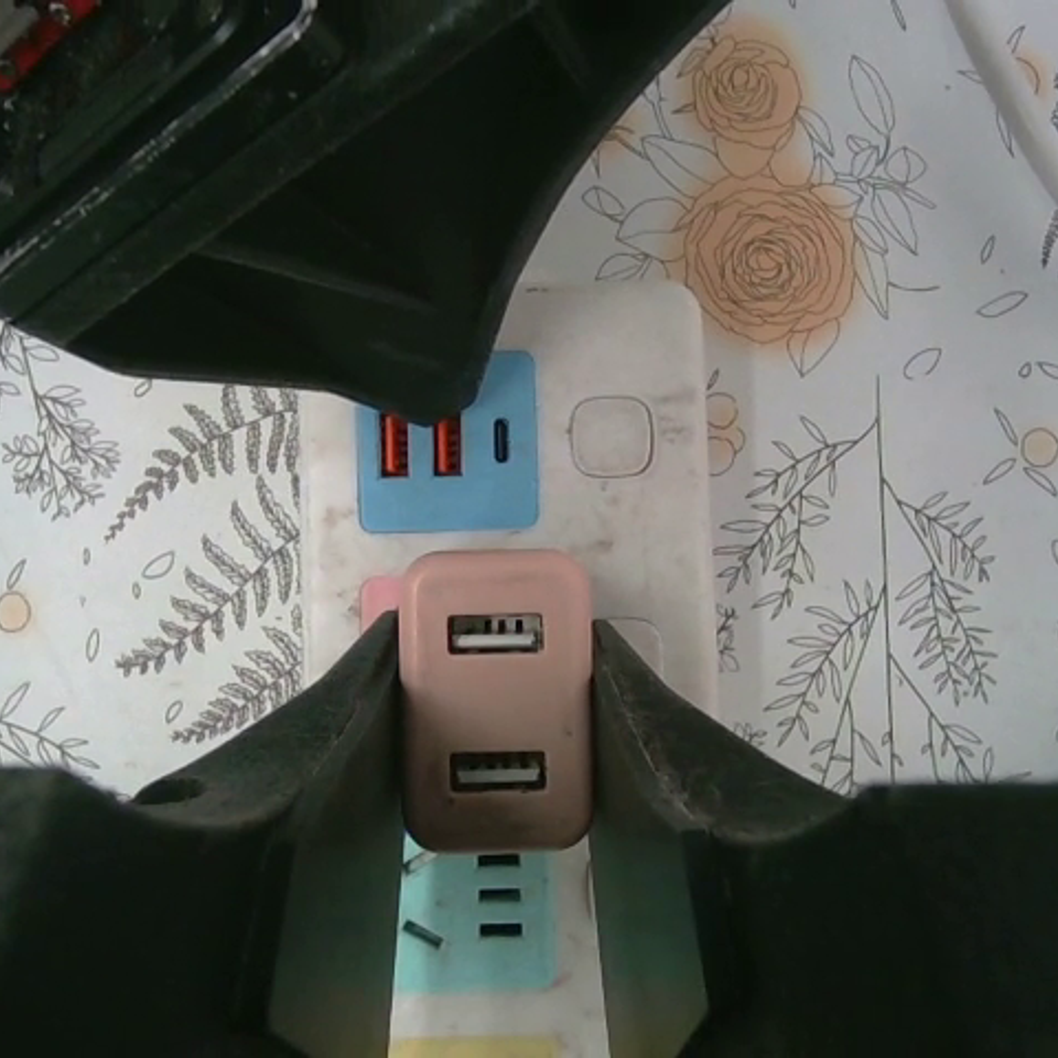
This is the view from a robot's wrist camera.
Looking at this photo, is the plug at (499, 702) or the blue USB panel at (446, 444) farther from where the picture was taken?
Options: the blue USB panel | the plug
the blue USB panel
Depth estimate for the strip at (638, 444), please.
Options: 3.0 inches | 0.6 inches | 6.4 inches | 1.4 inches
6.4 inches
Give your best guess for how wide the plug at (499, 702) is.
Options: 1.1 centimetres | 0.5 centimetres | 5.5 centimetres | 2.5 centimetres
2.5 centimetres
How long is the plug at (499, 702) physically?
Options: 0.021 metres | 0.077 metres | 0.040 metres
0.040 metres
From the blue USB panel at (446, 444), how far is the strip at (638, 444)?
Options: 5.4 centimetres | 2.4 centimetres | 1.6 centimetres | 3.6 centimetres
3.6 centimetres
